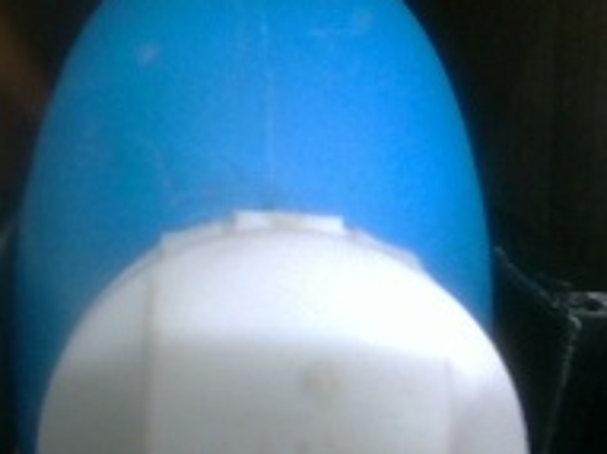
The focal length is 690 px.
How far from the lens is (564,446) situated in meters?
0.081

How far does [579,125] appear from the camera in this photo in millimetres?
101

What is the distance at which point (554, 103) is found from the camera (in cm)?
10.6

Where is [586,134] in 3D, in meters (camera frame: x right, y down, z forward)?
(0.036, -0.012, 0.099)

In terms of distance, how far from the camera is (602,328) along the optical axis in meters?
0.076

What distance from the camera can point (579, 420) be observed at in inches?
3.15

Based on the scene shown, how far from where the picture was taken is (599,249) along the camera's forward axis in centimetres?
8.5

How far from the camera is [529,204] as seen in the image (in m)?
0.100

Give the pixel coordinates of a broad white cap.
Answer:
(284, 411)

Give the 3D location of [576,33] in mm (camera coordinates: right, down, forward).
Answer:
(35, -26, 100)

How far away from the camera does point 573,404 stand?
0.079 metres
